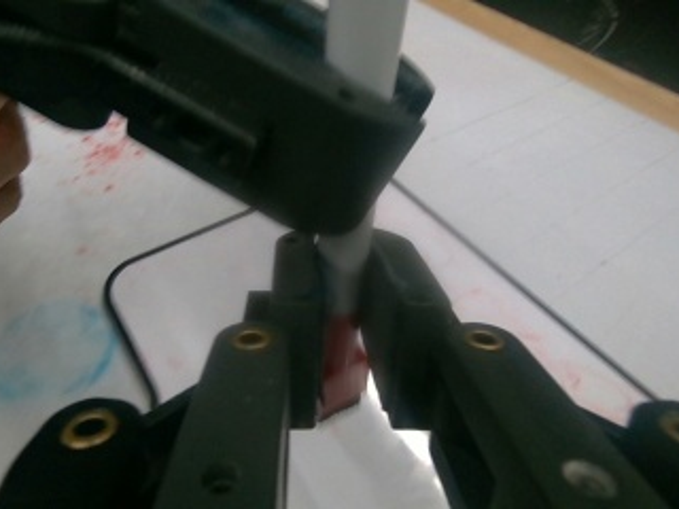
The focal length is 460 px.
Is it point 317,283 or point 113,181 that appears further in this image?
point 113,181

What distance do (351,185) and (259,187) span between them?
0.049ft

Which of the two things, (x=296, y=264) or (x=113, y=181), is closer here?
(x=296, y=264)

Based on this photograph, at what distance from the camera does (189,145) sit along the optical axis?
0.07 meters

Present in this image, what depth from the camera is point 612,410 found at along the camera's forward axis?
0.597 feet

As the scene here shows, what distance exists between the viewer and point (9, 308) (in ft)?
0.60

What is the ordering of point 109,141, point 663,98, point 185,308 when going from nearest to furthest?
point 185,308 → point 109,141 → point 663,98

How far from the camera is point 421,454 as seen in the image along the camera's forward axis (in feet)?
0.53

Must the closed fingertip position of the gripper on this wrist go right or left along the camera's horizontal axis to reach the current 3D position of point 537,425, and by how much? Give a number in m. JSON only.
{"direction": "right", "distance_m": 0.024}

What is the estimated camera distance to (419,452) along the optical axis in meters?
0.16

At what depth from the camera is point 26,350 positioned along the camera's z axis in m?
0.17

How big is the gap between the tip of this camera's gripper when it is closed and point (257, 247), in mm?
113

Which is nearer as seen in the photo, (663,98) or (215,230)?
(215,230)

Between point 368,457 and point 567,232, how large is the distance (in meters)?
0.16

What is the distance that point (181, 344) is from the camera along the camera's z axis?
0.588 ft

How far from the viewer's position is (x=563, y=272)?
23.2 cm

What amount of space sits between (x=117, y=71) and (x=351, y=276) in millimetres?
55

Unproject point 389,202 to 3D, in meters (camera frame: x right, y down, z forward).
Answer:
(0.026, -0.028, 0.248)

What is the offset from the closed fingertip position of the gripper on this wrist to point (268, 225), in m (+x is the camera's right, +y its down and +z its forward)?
(-0.035, -0.021, 0.115)

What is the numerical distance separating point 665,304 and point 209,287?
21.0 centimetres

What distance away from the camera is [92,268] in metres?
0.20

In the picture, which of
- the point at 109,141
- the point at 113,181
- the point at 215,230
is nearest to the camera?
the point at 215,230

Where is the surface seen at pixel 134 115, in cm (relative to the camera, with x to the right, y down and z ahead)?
(-3.2, -2.1, 6.9)

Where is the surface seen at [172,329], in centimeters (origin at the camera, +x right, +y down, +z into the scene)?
(-6.8, 3.1, 18.4)

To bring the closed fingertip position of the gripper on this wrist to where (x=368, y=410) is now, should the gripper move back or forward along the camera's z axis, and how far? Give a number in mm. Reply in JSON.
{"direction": "forward", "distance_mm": 57}

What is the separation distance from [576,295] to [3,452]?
241 mm
